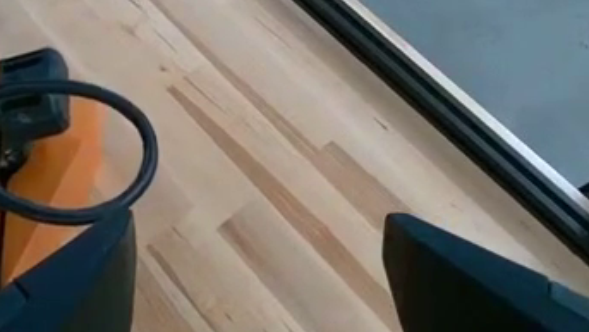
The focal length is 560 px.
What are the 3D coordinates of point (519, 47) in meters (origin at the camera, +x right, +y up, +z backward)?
(0.616, 0.332, -1.618)

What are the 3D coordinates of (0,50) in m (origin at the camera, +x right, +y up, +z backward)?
(-0.240, 0.094, -0.425)

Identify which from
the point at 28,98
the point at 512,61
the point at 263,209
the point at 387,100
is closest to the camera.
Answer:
the point at 28,98

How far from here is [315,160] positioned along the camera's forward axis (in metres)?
0.430

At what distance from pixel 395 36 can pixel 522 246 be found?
0.633ft

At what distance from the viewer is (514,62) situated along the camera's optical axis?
159.4 cm

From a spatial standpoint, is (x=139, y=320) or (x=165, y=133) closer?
(x=139, y=320)

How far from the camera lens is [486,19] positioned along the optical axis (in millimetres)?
1642

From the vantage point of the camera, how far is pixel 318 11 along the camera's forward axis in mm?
476

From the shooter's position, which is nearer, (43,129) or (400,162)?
(43,129)

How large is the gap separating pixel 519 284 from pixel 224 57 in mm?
397

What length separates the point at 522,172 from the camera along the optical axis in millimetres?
438

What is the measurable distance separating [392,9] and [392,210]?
4.241 ft

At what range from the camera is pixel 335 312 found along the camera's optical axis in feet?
1.277

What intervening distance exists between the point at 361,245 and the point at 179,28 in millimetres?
229

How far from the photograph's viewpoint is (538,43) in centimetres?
163.3

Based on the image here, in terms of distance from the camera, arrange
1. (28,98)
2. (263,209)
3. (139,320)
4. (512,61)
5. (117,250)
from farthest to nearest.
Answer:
1. (512,61)
2. (263,209)
3. (139,320)
4. (28,98)
5. (117,250)

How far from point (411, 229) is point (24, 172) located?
353 mm

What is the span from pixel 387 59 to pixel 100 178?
24.7 cm

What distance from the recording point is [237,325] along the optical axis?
1.233ft

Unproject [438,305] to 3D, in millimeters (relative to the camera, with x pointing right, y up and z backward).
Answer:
(22, -21, -90)

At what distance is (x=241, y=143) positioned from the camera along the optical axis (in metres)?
0.426

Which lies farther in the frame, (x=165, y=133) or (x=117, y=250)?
(x=165, y=133)
